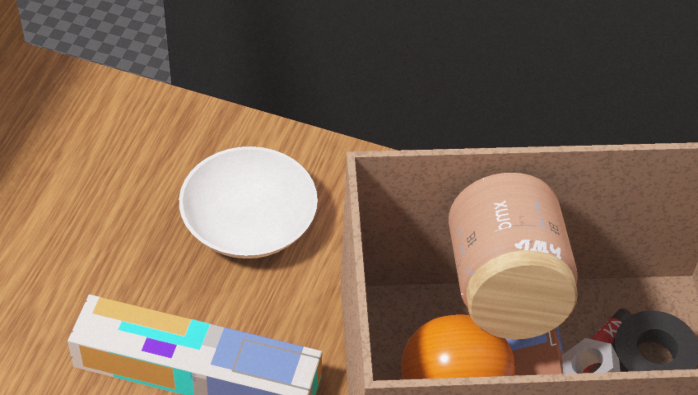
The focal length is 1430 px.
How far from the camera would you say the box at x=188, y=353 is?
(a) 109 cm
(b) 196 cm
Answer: a
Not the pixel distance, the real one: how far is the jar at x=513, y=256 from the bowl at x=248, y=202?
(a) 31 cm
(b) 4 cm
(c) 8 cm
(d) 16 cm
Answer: a
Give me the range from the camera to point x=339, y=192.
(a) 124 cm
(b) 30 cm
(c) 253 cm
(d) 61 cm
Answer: a
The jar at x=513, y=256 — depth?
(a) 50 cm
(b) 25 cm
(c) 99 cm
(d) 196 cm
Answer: c
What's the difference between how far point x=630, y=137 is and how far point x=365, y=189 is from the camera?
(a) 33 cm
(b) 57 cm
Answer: b
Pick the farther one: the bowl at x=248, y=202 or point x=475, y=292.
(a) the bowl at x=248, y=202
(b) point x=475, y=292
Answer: a
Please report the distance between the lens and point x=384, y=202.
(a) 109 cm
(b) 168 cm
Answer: a
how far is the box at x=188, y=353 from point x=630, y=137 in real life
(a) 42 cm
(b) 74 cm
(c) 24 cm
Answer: b
